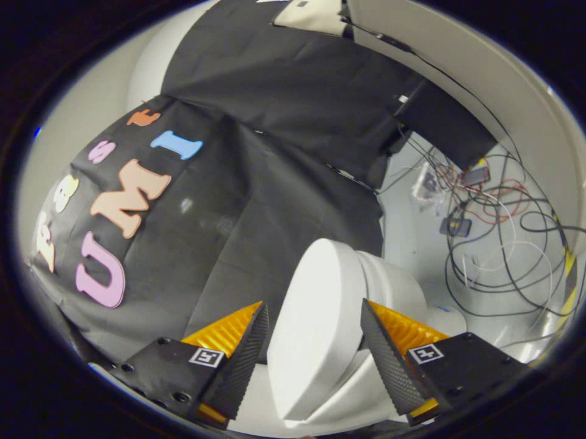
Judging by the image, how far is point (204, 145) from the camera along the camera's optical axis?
0.81m

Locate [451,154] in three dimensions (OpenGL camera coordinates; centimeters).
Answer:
(43.9, 22.3, -40.7)

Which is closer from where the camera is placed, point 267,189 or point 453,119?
point 453,119

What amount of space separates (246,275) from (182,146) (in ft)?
2.35

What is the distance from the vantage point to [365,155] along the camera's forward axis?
95.1cm

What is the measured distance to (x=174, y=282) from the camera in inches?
22.24

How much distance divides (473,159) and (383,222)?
55.9 cm

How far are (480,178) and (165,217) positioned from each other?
103.2 centimetres

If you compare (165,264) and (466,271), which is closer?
(466,271)

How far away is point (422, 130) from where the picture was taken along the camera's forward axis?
15.60 inches

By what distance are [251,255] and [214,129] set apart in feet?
2.41

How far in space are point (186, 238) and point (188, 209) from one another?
12.9cm

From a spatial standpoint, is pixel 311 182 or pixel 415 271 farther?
pixel 311 182

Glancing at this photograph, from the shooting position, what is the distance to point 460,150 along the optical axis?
0.38 m

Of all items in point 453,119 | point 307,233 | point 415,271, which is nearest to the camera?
point 453,119

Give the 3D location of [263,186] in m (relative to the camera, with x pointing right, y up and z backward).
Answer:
(-0.127, 0.159, -0.835)

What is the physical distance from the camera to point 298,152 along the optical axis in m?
0.94

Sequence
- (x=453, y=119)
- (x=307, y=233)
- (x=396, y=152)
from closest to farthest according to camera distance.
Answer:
1. (x=453, y=119)
2. (x=307, y=233)
3. (x=396, y=152)

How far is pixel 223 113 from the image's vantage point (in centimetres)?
92.2

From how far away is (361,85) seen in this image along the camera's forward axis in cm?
70.5

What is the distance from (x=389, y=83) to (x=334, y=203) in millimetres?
756

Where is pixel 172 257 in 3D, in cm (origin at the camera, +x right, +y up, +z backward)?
(-42.8, -14.5, -60.0)

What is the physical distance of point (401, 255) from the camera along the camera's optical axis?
2.067 ft
